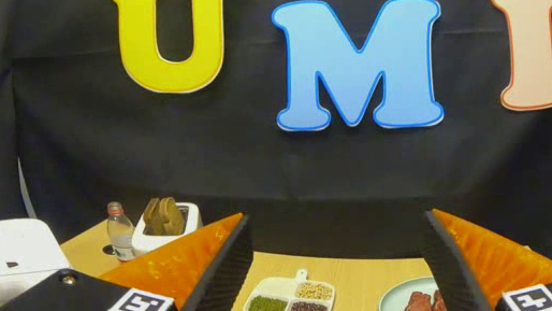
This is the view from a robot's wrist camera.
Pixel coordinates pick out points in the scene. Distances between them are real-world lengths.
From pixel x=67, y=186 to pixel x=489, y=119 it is 109.3 centimeters.
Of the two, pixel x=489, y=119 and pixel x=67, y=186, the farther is pixel x=67, y=186.
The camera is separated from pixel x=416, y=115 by 67.0 centimeters.
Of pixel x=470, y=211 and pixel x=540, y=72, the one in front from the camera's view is pixel x=540, y=72.
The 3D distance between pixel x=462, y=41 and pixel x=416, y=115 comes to 20.7 centimeters.
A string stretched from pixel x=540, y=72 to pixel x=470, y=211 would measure 38.8 centimeters.
